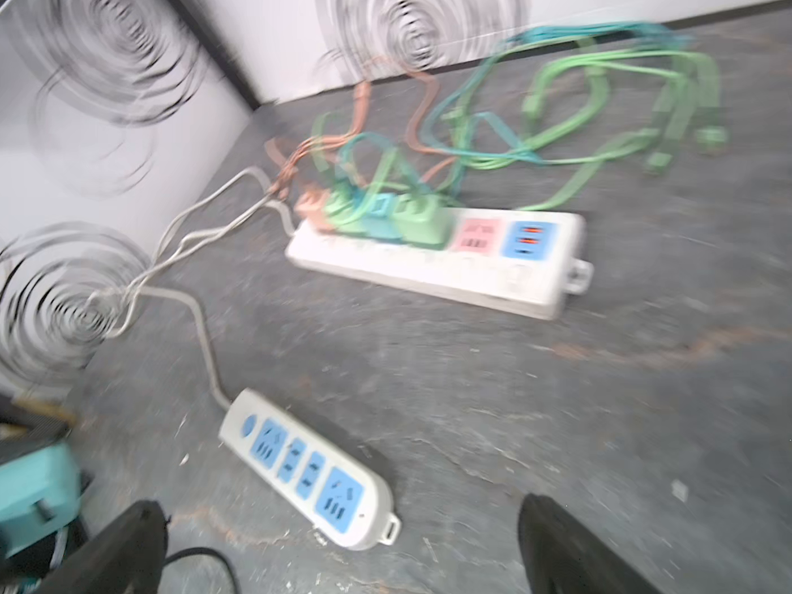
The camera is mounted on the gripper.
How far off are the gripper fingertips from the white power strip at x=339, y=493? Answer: 21.6 centimetres.
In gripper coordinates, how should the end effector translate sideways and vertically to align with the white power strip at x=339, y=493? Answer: Right 0.1 centimetres, then down 16.8 centimetres.
